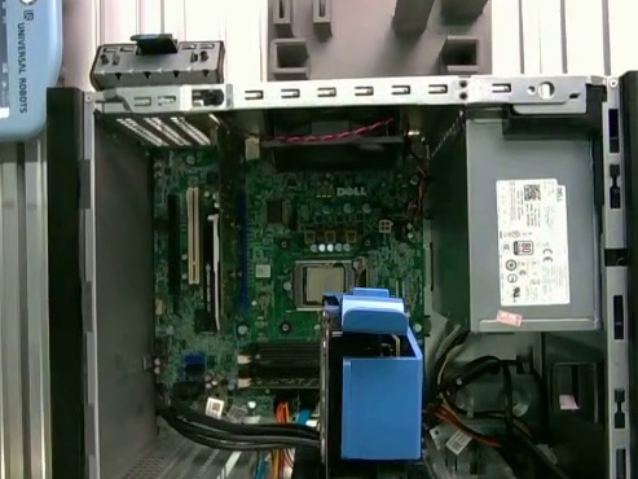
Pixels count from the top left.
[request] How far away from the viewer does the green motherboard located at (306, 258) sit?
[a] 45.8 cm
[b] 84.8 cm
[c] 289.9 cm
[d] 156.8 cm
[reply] a
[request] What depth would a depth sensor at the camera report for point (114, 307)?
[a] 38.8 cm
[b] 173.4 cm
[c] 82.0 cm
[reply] a
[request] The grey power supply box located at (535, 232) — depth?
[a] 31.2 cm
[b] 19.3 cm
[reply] a
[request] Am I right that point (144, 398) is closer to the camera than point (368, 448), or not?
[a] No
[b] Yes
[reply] a
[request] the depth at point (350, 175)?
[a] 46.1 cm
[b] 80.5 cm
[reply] a
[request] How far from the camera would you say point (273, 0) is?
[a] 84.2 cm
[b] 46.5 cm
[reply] b
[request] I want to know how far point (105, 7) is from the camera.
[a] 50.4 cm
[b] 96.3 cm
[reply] a
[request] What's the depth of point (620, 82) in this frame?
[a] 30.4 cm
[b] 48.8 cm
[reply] a
